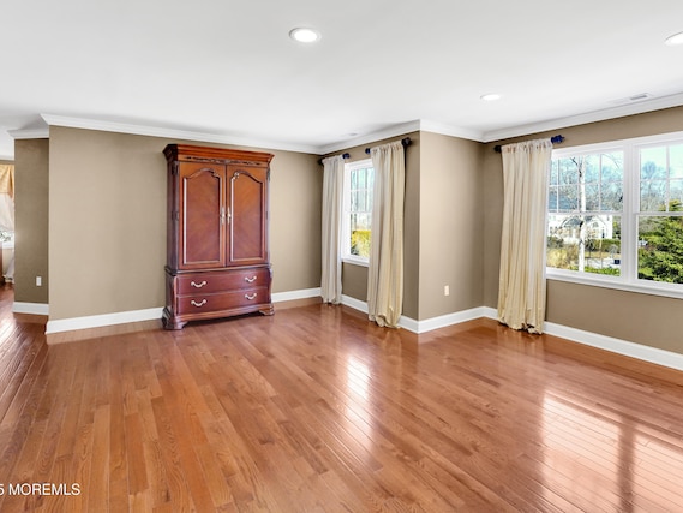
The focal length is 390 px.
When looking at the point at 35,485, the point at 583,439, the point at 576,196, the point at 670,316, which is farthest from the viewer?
the point at 576,196

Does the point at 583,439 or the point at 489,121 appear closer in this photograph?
the point at 583,439

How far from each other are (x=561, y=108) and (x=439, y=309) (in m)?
2.43

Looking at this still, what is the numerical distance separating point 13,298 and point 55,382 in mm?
3854

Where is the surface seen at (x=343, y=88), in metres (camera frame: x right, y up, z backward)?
(0.02, 1.40, -3.21)

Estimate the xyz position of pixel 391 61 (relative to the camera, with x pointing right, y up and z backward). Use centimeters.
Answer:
(35, 134, -266)

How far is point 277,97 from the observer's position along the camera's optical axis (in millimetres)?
3506

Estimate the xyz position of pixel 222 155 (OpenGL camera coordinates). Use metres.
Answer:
(-1.42, 1.21, -4.64)

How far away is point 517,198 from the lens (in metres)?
4.43

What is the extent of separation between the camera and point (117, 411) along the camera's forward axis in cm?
260

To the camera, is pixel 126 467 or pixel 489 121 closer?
pixel 126 467

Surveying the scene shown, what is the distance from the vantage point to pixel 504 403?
2.75 m

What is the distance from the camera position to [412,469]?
201cm

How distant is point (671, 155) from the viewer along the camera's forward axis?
11.2ft

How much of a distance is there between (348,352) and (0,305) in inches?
207

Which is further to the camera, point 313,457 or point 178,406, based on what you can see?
point 178,406

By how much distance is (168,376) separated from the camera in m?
3.17

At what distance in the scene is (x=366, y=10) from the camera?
1996 millimetres

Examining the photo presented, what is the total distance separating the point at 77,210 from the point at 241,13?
3.46 m

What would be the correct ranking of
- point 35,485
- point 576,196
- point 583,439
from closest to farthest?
point 35,485, point 583,439, point 576,196

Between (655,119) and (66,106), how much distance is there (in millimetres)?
5488

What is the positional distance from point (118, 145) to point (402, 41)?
370 cm

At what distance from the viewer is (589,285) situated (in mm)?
3949
